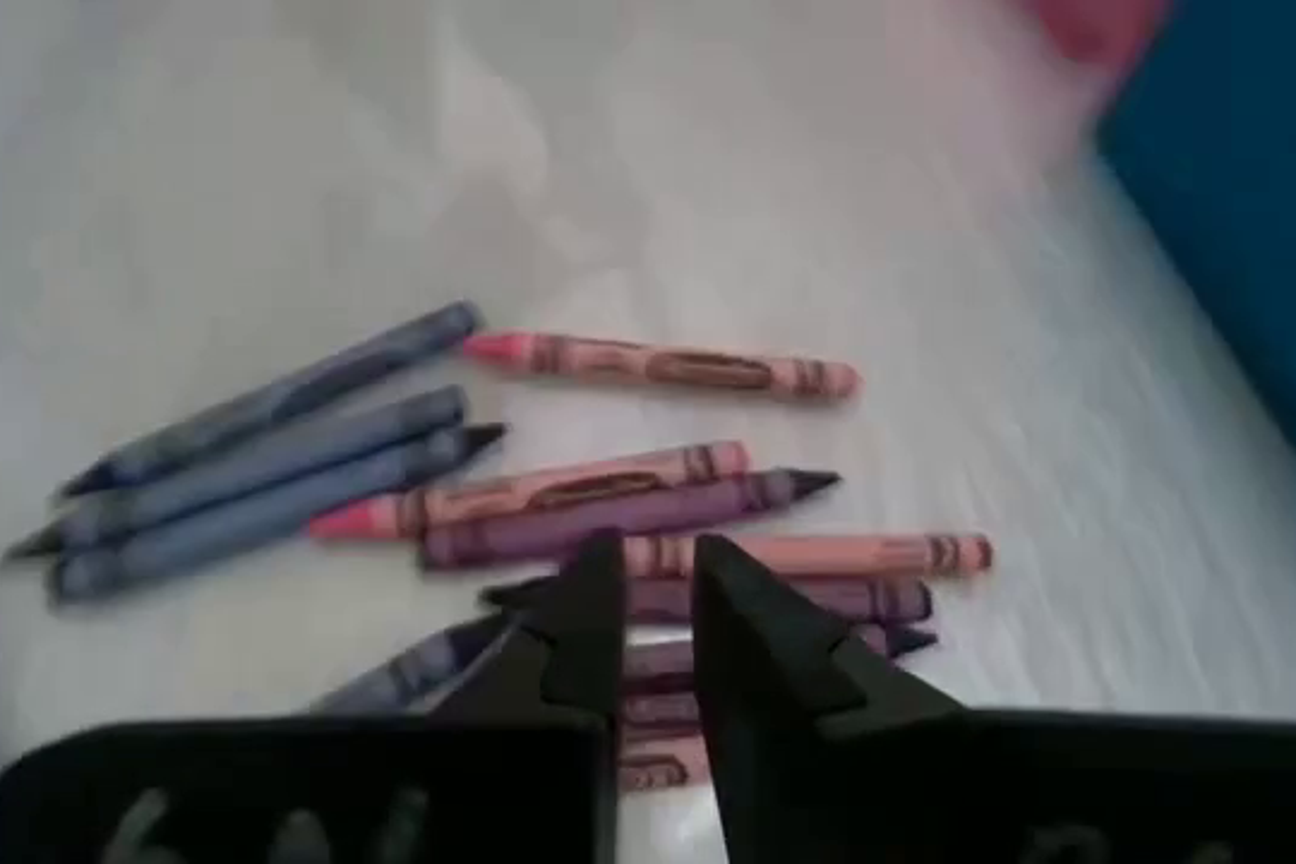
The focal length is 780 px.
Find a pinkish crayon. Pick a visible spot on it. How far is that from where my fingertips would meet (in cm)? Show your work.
Where the fingertips would meet: at (661, 567), depth ≈ 10.9 cm
Pinkish crayon: at (534, 536), depth ≈ 16.4 cm
Ahead = object depth - fingertip depth = 16.4 - 10.9 = 5.5 cm
Right of the fingertips ≈ -2.1 cm
Down from the fingertips ≈ 0.3 cm
Distance = sqrt(ahead^2 + right^2 + down^2) = sqrt(5.5^2 + (-2.1)^2 + 0.3^2) = 5.9 cm
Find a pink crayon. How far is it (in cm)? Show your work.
Location: (390, 517)
Edge pixels: (311, 531), (748, 454)
Size in pixels = sqrt((748 - 311)^2 + (531 - 454)^2) = 444 px
Actual size ≈ 9.6 cm
Distance = focal length * actual size / size in pixels = 780 * 9.6 / 444 = 16.9 cm
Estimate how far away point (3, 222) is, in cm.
18.9
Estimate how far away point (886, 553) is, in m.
0.168
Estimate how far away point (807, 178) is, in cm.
22.3
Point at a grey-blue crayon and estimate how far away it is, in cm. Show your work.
Location: (186, 442)
Edge pixels: (62, 496), (478, 315)
Size in pixels = sqrt((478 - 62)^2 + (496 - 315)^2) = 454 px
Actual size ≈ 9.6 cm
Distance = focal length * actual size / size in pixels = 780 * 9.6 / 454 = 16.5 cm
